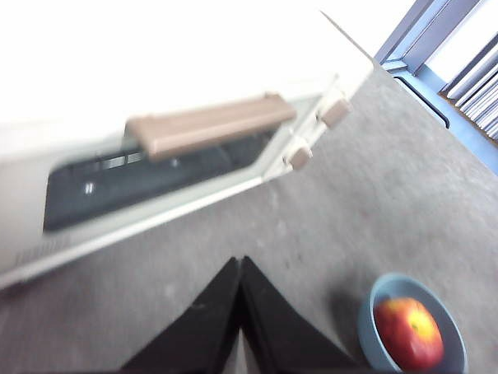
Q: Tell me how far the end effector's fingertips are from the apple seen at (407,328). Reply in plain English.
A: 0.334 m.
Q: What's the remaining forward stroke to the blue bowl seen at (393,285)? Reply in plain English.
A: I'd say 0.259 m.
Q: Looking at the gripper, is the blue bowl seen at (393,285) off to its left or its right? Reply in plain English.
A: Looks like right.
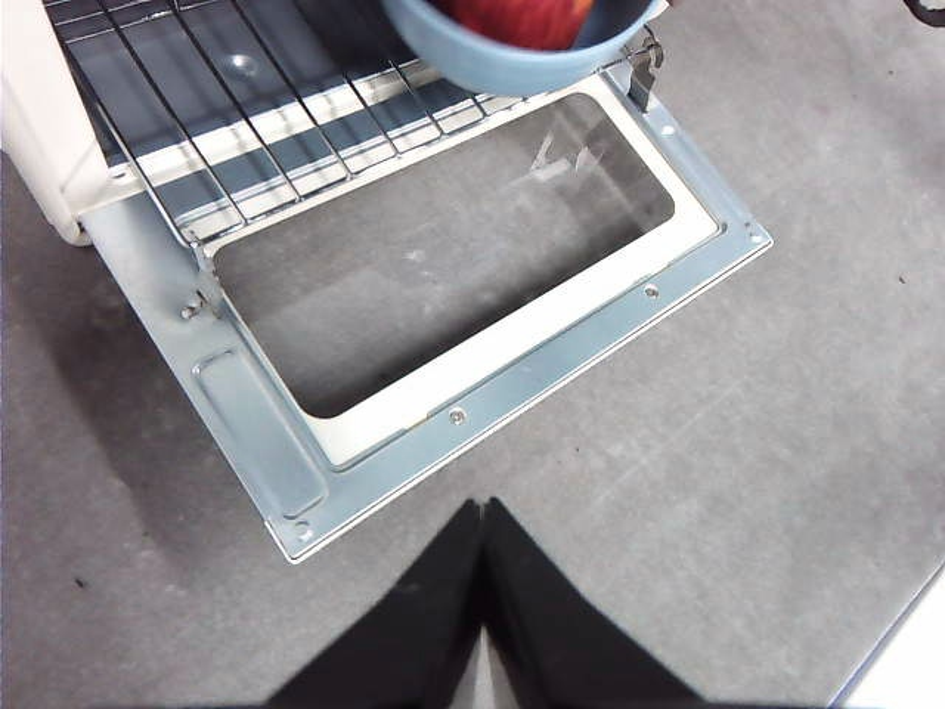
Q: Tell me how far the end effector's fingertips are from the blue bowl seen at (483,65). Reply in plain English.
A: 0.193 m.
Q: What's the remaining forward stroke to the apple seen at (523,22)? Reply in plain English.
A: I'd say 0.194 m.
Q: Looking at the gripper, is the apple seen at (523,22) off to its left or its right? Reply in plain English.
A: Looks like right.
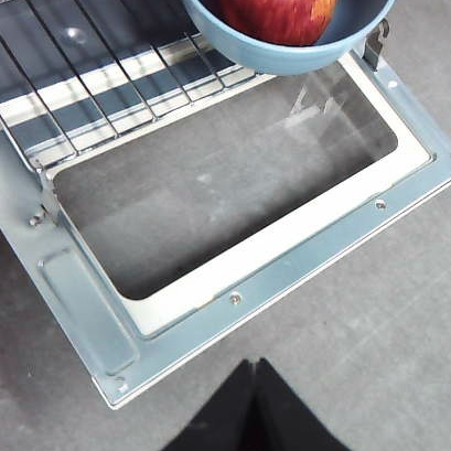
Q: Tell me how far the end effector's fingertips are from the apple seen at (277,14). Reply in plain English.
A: 0.220 m.
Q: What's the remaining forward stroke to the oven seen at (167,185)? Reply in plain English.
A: I'd say 0.235 m.
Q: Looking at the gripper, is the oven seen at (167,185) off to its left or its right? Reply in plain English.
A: Looks like left.
